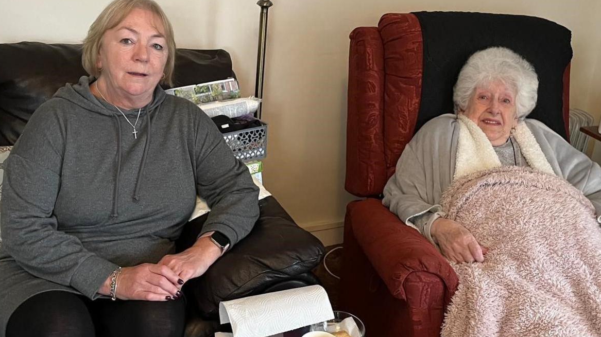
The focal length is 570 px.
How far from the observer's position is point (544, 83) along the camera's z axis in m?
2.15

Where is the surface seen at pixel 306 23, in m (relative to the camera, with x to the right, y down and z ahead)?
(0.02, -0.59, 2.31)

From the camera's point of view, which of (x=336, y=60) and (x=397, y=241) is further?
(x=336, y=60)

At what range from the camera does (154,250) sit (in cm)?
153

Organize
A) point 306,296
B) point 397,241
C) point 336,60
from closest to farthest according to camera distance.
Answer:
1. point 306,296
2. point 397,241
3. point 336,60

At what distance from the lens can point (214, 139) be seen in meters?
1.63

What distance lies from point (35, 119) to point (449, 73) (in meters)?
1.37

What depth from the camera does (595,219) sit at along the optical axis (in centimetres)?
177

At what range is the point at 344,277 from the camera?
6.85 feet

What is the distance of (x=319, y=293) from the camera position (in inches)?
53.2

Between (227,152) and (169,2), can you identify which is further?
(169,2)

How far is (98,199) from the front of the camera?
1451mm

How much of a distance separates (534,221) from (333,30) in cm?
115

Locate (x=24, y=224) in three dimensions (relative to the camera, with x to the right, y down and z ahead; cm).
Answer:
(-65, 13, 135)

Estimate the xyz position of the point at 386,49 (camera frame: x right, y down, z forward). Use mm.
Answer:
(306, -426, 2040)

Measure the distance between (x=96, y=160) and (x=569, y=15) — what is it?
231cm

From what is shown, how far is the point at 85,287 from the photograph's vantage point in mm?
1329

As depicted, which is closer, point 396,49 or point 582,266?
point 582,266

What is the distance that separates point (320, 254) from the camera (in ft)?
4.82

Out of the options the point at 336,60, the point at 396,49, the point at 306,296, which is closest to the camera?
the point at 306,296

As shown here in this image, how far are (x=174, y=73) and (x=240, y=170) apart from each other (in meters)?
0.43

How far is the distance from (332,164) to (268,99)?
456 mm

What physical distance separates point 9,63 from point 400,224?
124 centimetres
